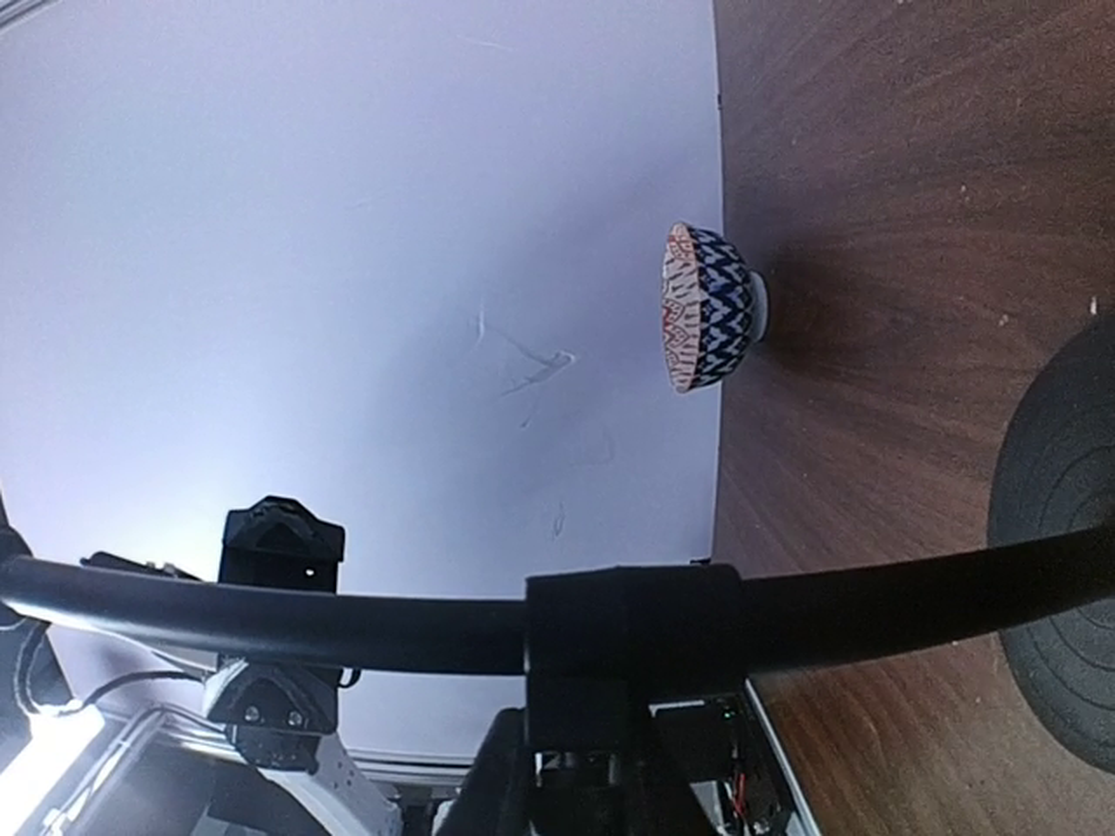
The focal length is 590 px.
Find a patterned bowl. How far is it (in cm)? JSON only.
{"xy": [715, 296], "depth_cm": 33.6}
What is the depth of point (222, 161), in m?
0.49
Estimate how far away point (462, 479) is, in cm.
57.6
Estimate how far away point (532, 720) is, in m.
0.07
